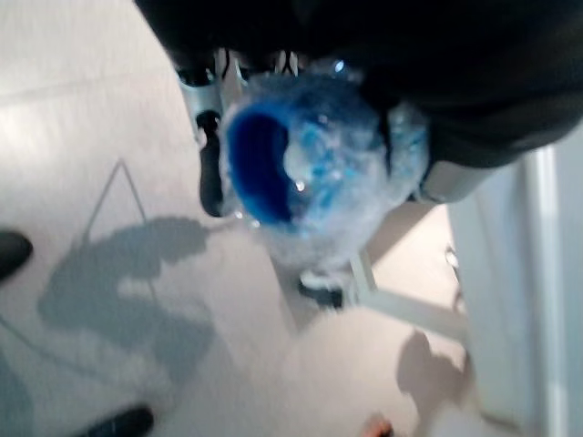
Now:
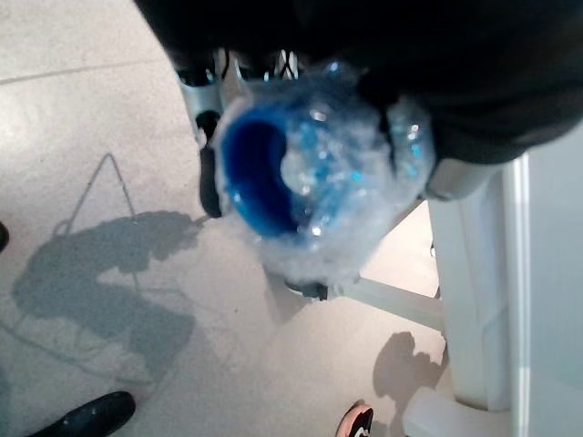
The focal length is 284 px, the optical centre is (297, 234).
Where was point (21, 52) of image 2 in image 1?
[41, 65]
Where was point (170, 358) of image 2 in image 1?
[190, 369]
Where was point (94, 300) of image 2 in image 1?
[114, 312]
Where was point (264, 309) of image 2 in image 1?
[282, 317]
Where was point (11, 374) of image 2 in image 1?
[32, 389]
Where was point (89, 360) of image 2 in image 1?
[110, 373]
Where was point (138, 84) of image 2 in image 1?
[156, 95]
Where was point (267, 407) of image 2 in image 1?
[286, 419]
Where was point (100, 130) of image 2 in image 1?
[120, 141]
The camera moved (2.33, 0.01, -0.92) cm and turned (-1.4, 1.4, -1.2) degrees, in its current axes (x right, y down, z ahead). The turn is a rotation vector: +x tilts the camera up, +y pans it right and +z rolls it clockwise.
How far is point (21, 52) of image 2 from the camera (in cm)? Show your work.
Same point in image 1: (41, 65)
Lens distortion: small
Without the rotation = (41, 65) rotated by (1.4, -1.4, 1.2) degrees = (28, 46)
Shift in x = 28 − 21 = 7 px, too small to triangulate
Depth by eye ≈ 42.6 cm
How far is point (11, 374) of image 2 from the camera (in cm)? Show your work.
Same point in image 1: (32, 389)
Lens distortion: small
Without the rotation = (32, 389) rotated by (1.4, -1.4, 1.2) degrees = (19, 378)
Shift in x = 19 − 11 = 8 px, too small to triangulate
Depth by eye ≈ 43.1 cm
